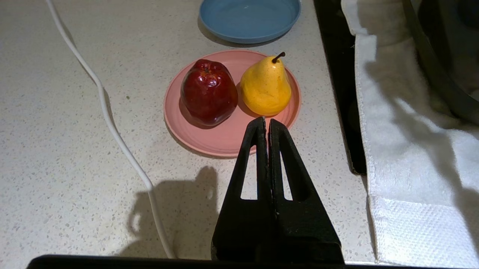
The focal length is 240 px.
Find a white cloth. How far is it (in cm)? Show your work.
Location: (421, 145)
Edge pixels: (363, 140), (472, 125)
Size in the image = √((472 − 363)² + (140 − 125)²) = 110 px
Real size ≈ 14.3 cm
Depth = focal length × real size ÷ size in the image = 240 × 14.3 ÷ 110 = 31.2 cm
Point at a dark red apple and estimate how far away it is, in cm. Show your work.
Location: (208, 88)
Edge pixels: (192, 66), (226, 118)
Size in the image = √((226 − 192)² + (118 − 66)²) = 62 px
Real size ≈ 7.6 cm
Depth = focal length × real size ÷ size in the image = 240 × 7.6 ÷ 62 = 29.4 cm
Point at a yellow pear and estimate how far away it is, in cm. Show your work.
Location: (265, 83)
Edge pixels: (241, 89), (288, 81)
Size in the image = √((288 − 241)² + (89 − 81)²) = 48 px
Real size ≈ 6.2 cm
Depth = focal length × real size ÷ size in the image = 240 × 6.2 ÷ 48 = 31.0 cm
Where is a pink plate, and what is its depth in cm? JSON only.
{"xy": [215, 141], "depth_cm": 32.8}
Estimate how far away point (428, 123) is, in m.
0.323
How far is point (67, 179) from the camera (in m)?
0.314
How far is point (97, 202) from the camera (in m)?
0.296
